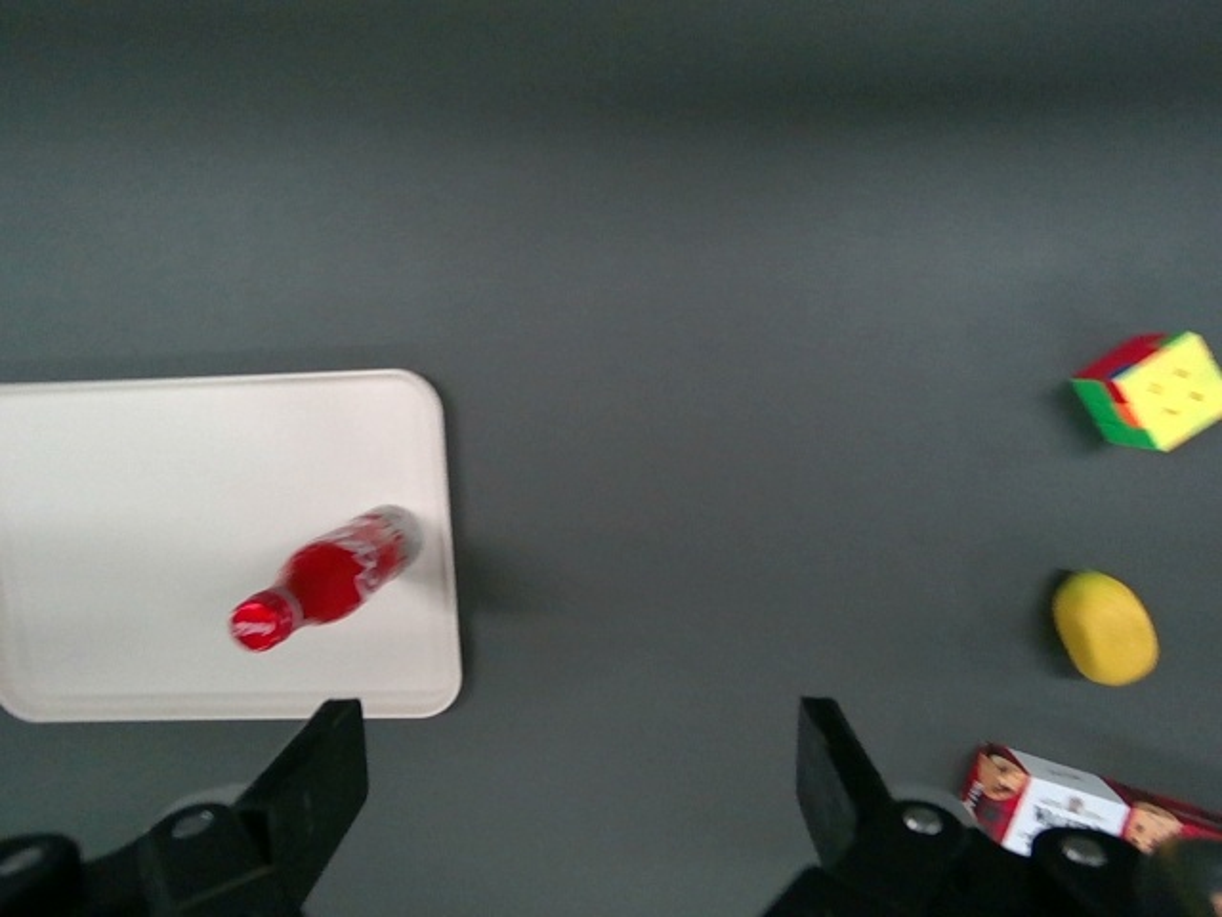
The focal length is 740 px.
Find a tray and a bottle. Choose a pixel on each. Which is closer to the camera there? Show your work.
Tray: pixel (159, 497), depth ≈ 55.6 cm
Bottle: pixel (346, 564), depth ≈ 43.6 cm
Compare the depths: 43.6 < 55.6
Closer to the camera: bottle
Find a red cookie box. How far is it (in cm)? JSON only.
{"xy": [1020, 793], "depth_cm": 52.2}
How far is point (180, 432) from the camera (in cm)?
54.8
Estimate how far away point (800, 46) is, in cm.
49.8
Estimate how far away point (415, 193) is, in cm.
52.0
